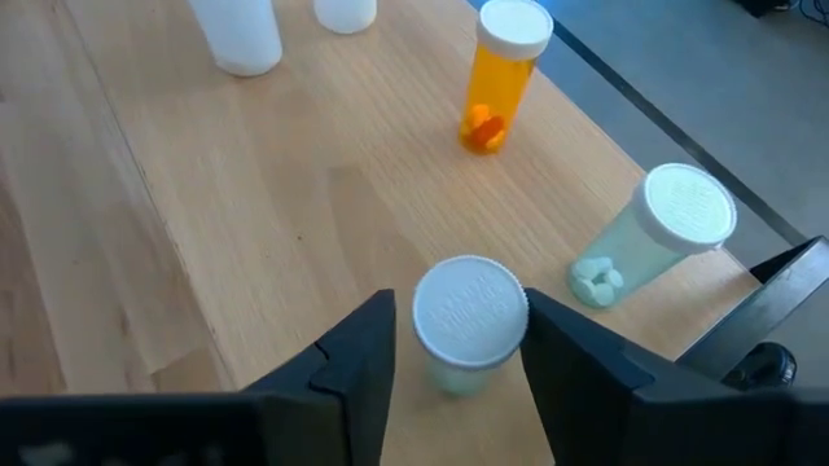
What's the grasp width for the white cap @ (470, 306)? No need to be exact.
about 25 mm
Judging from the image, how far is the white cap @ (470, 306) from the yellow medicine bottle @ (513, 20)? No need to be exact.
about 106 mm
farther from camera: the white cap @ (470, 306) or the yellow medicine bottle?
the yellow medicine bottle
